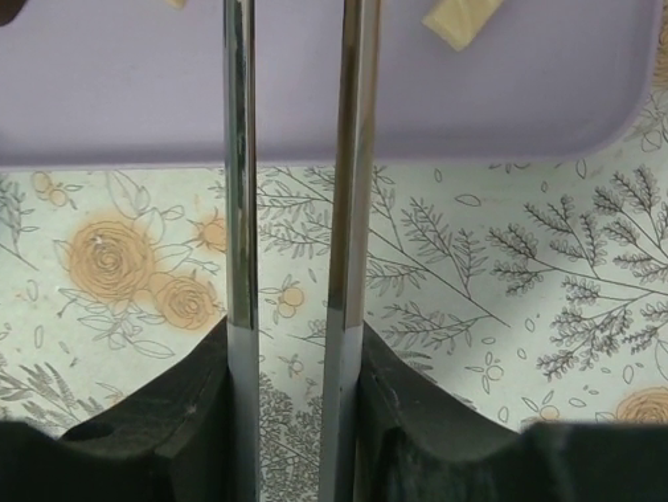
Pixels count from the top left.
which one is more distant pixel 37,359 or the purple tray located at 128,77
That would be pixel 37,359.

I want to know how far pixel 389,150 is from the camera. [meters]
It's roughly 0.250 m from the lens.

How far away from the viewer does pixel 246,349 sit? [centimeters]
Maybe 10.5 cm.

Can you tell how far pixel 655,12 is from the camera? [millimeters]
229 mm.

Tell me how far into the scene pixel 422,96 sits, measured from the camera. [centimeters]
About 24.6 cm.

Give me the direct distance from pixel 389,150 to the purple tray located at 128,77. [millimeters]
Around 117 mm, point to point.

